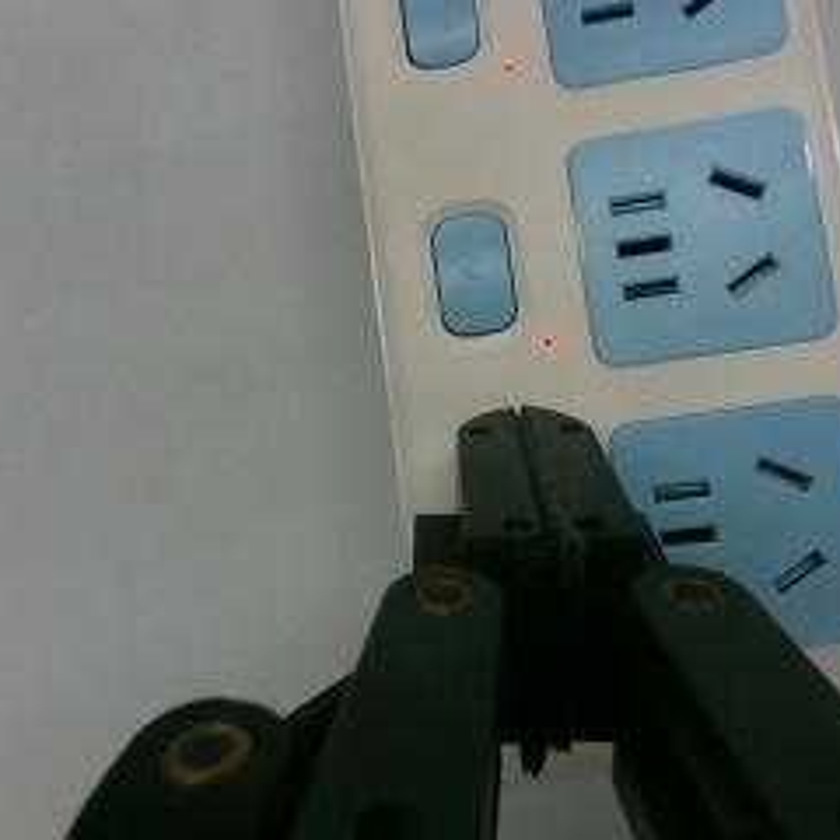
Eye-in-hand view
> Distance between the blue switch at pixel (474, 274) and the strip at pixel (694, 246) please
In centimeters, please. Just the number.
3.2
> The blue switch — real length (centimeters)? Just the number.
1.8
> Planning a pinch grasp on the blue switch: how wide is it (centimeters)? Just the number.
1.1
